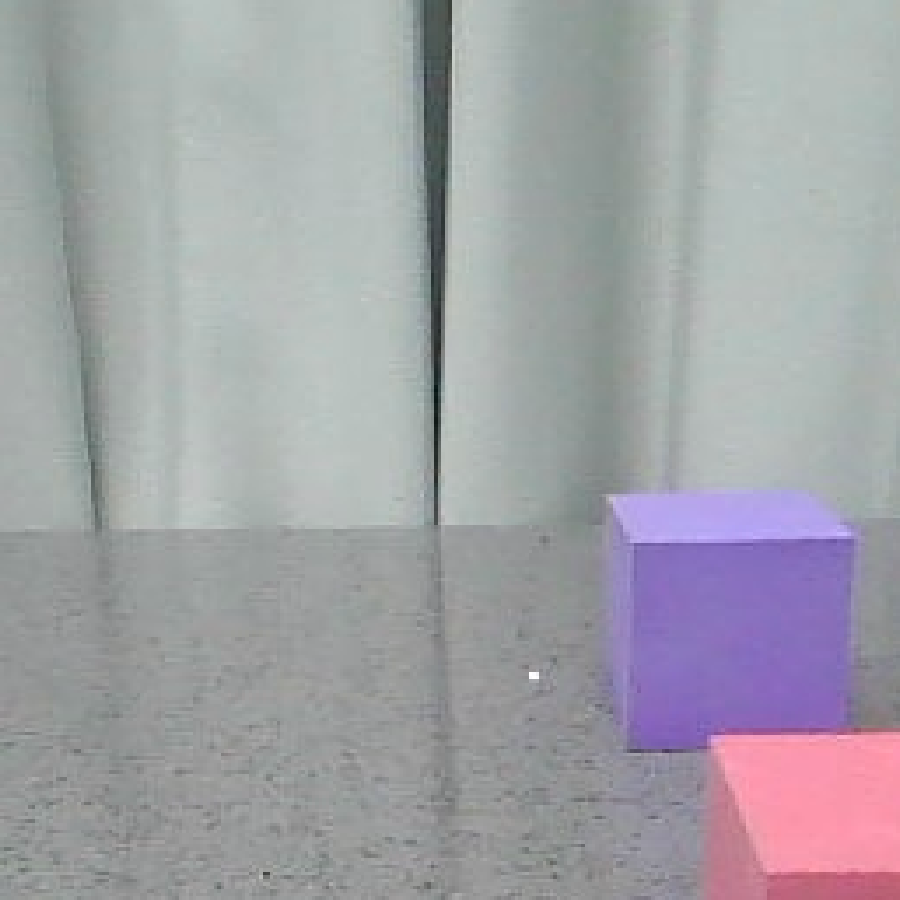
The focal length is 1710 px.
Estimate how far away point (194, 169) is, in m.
0.689
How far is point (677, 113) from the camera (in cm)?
68.6
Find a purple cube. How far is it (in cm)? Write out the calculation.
Position in the image: (730, 583)
Edges: (611, 619), (849, 619)
Span in the image = 849 - 611 = 238 px
True span: about 6.4 cm
Distance from the camera = focal length * true span / span in the image = 1710 * 6.4 / 238 = 46.0 cm
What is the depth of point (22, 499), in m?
0.720
